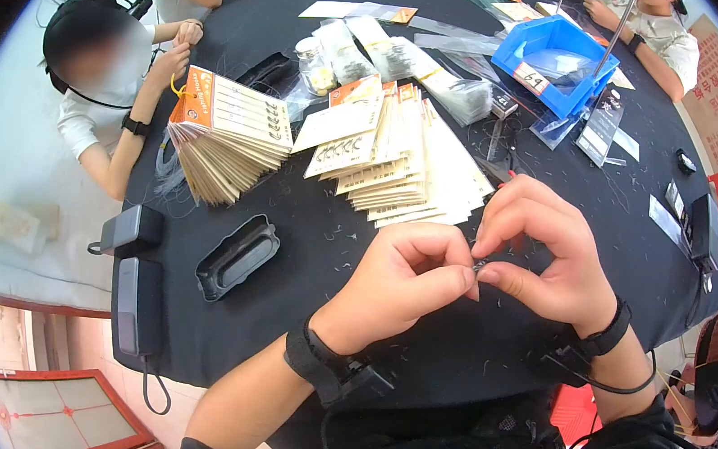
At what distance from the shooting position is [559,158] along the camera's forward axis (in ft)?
0.880

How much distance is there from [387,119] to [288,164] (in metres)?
0.127

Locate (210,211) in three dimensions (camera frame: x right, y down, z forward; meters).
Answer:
(-0.190, -0.021, 0.320)

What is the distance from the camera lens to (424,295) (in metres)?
0.154

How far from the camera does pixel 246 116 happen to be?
0.851 ft

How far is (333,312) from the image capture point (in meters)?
0.193

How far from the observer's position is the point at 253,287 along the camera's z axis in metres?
0.282

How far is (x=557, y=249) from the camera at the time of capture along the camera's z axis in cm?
14.2

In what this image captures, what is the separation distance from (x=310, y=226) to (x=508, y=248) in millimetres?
207

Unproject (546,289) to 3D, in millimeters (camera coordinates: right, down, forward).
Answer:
(123, 40, 148)

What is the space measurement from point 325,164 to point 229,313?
0.638 ft

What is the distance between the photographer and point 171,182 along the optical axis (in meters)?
0.345

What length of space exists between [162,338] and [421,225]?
0.352m

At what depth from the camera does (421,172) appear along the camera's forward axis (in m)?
0.243

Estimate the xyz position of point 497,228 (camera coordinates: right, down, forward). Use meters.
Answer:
(0.086, 0.001, 0.158)

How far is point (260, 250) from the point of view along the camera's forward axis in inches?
11.25
